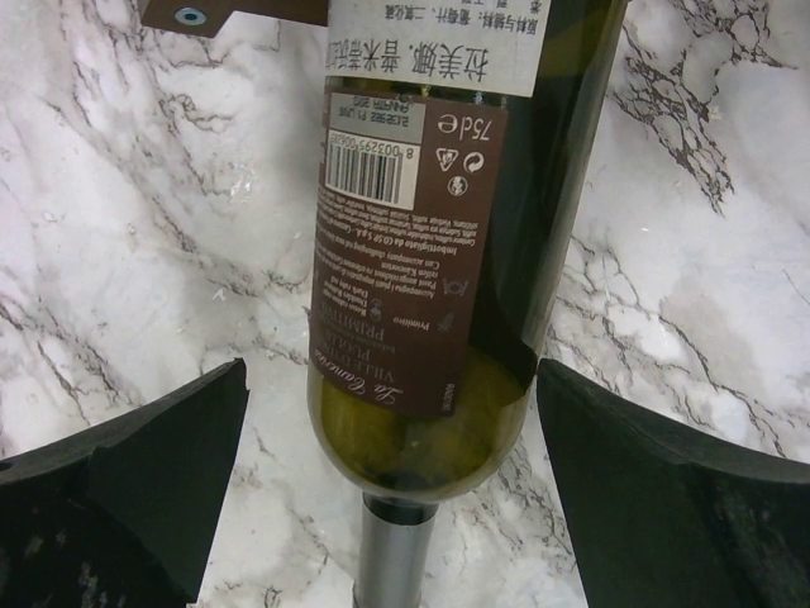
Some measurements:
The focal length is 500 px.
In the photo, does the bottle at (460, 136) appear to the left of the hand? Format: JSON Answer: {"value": false}
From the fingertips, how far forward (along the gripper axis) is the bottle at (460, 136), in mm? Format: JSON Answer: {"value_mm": 13}
